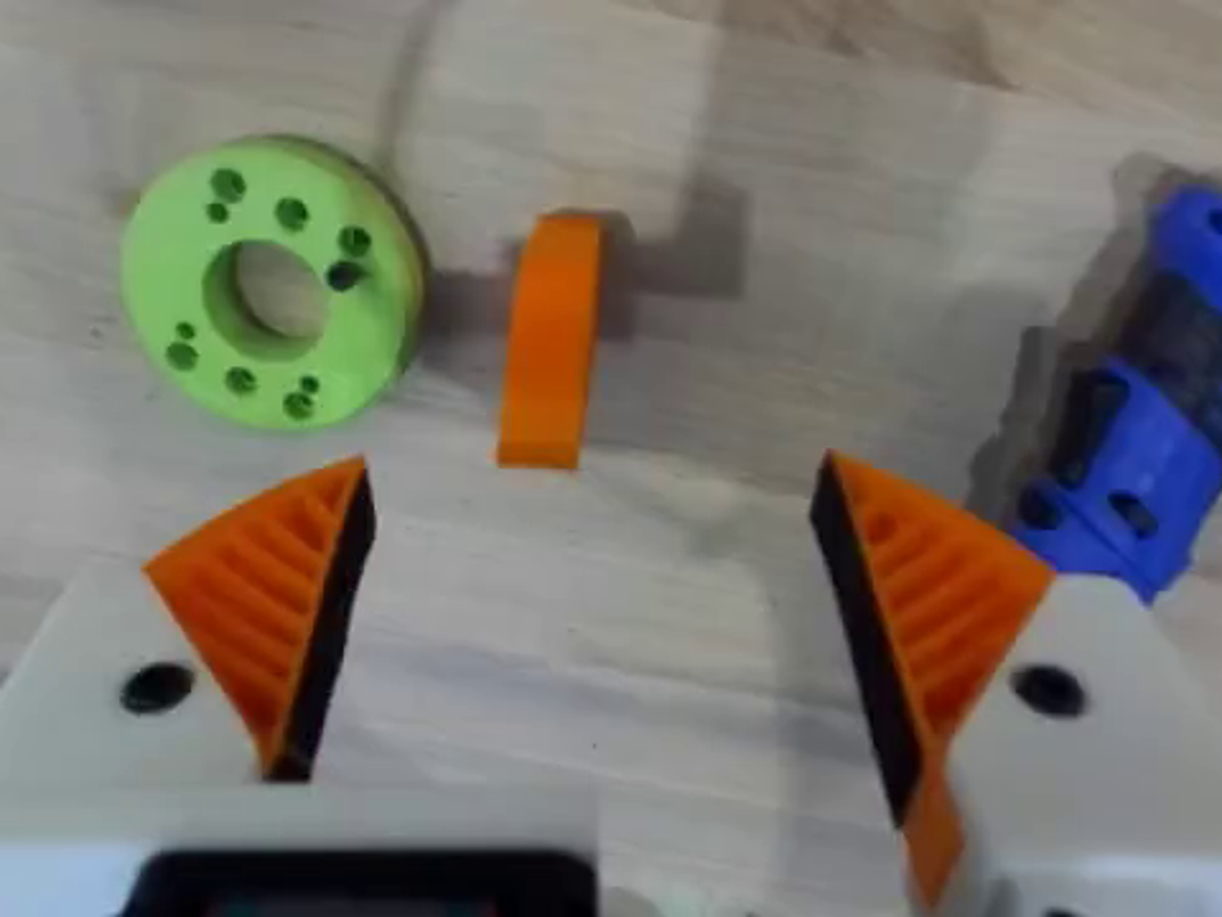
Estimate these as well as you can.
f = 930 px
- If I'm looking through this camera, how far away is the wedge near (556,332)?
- Close to 23.0 cm.
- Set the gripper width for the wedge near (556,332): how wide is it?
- My estimate is 2.1 cm.
